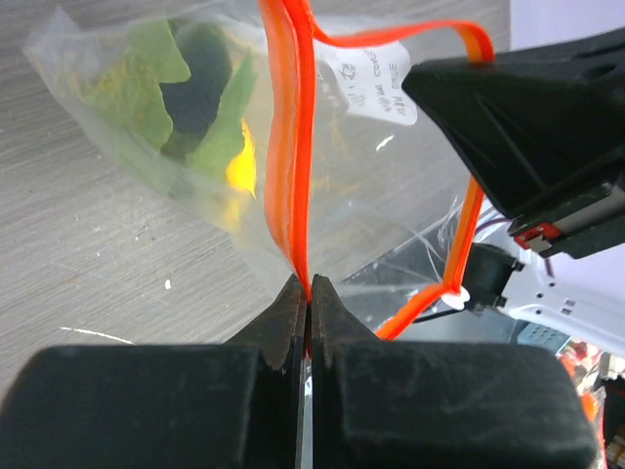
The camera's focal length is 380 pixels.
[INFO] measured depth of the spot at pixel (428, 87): 17.0 cm.
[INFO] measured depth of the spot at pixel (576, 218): 14.0 cm.
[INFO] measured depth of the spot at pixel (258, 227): 42.2 cm.
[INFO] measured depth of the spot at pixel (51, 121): 29.7 cm.
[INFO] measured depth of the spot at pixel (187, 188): 36.8 cm.
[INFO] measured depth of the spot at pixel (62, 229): 32.0 cm.
